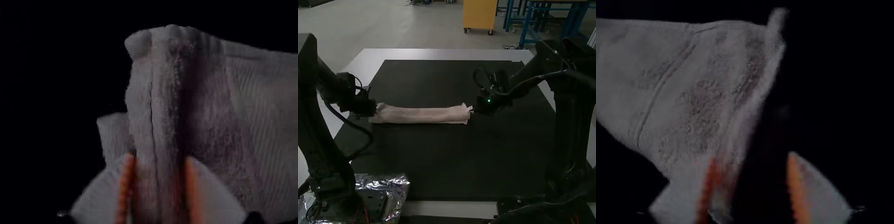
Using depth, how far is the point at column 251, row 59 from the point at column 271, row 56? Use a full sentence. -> The direct distance between the point at column 251, row 59 and the point at column 271, row 56 works out to 1.5 cm.
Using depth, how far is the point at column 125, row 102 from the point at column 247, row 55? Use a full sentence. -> The direct distance between the point at column 125, row 102 and the point at column 247, row 55 works out to 7.7 cm.
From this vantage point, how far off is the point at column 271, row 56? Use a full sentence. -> The point at column 271, row 56 has a depth from the camera of 14.3 cm.
